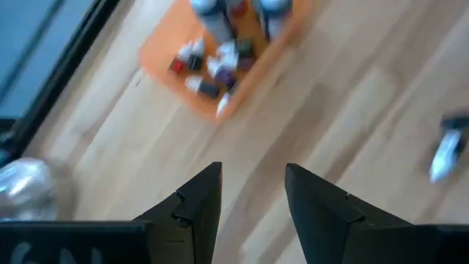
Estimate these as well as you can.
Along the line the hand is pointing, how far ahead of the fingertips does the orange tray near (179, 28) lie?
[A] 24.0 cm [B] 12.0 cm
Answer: A
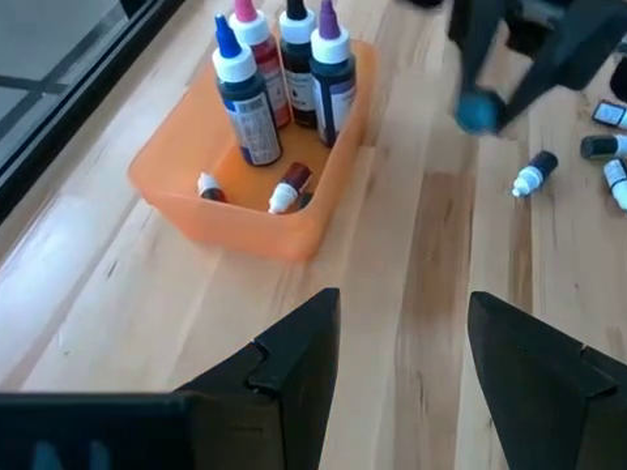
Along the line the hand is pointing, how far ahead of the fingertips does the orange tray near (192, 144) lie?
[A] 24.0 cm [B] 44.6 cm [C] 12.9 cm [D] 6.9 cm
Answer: A
